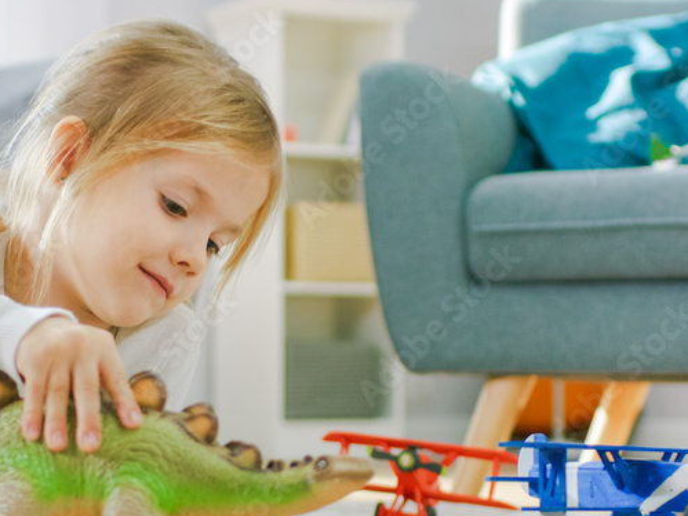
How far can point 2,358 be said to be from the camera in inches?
27.4

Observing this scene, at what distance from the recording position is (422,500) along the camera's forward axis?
1.35m

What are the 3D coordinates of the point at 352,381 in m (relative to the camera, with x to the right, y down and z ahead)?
(0.02, 0.29, 2.94)

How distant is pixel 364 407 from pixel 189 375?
186cm

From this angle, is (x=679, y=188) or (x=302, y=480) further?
(x=679, y=188)

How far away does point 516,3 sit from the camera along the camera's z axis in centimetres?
229

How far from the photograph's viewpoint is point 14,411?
69 centimetres

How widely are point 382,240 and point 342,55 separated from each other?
1504 millimetres

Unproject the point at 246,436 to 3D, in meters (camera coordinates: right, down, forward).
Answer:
(-0.23, 0.42, 2.90)

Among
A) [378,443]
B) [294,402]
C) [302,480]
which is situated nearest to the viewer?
[302,480]

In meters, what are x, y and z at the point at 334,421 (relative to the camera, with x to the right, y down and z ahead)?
(-0.02, 0.38, 2.91)

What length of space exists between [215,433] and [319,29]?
2.52 metres

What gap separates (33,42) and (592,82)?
5.20ft

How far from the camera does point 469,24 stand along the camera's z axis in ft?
12.2

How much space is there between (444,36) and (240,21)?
83 centimetres

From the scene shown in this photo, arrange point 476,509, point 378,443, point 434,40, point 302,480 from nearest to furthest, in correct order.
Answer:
point 302,480 < point 378,443 < point 476,509 < point 434,40

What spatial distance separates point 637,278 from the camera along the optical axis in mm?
1676

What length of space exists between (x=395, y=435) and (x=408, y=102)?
135 cm

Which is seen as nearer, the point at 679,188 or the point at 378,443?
the point at 378,443

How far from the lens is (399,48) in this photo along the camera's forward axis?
306cm

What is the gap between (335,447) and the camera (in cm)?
279

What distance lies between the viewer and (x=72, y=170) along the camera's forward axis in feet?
3.06

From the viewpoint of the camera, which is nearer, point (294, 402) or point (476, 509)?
point (476, 509)
